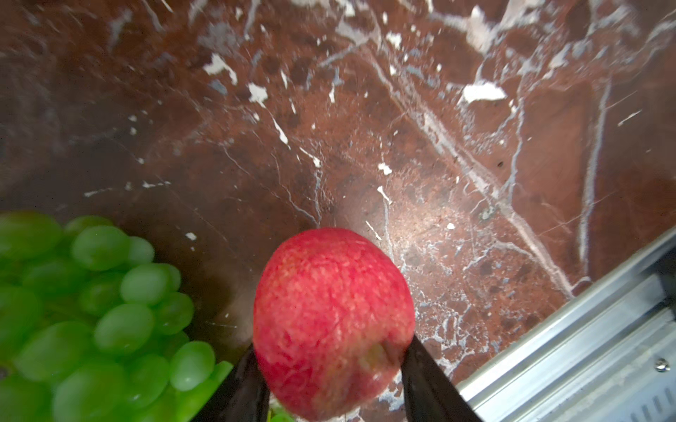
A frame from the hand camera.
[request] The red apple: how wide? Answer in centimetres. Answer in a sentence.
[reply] For the red apple, the width is 5.2 cm.
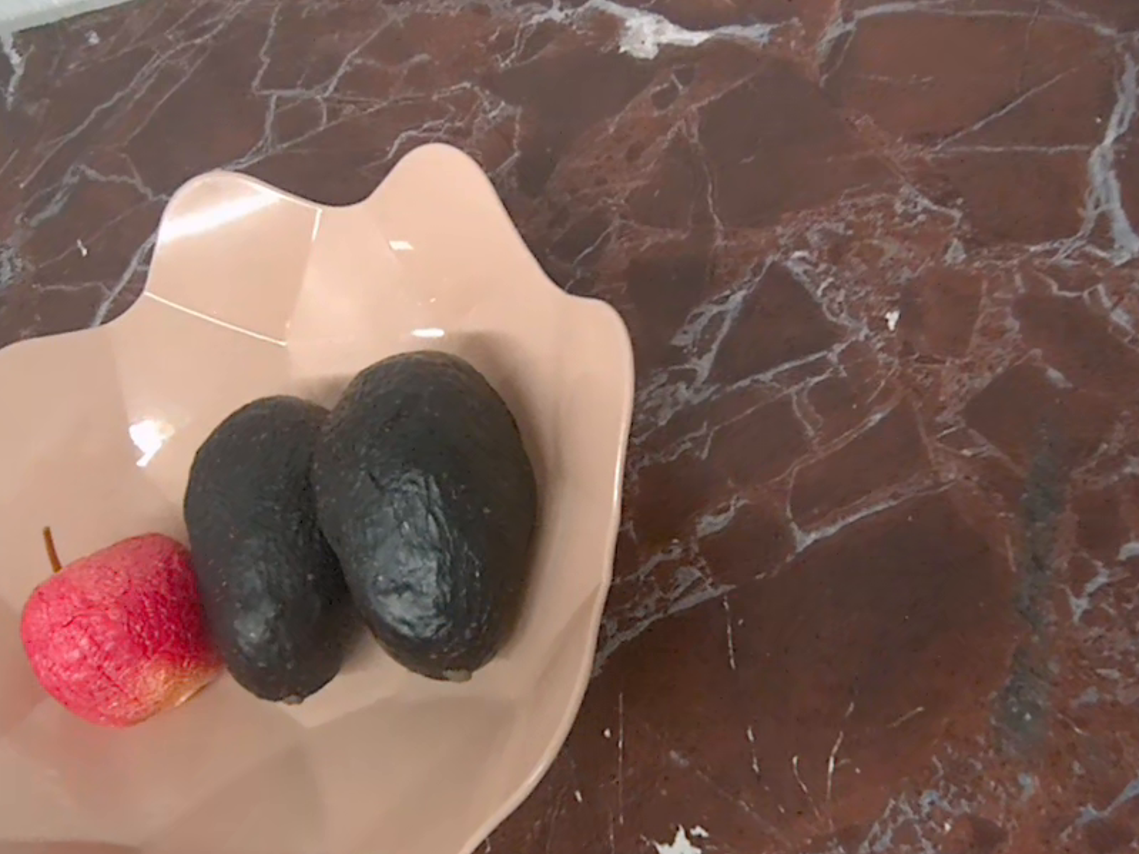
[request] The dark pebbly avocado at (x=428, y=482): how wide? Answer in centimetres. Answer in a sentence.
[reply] For the dark pebbly avocado at (x=428, y=482), the width is 5.8 cm.
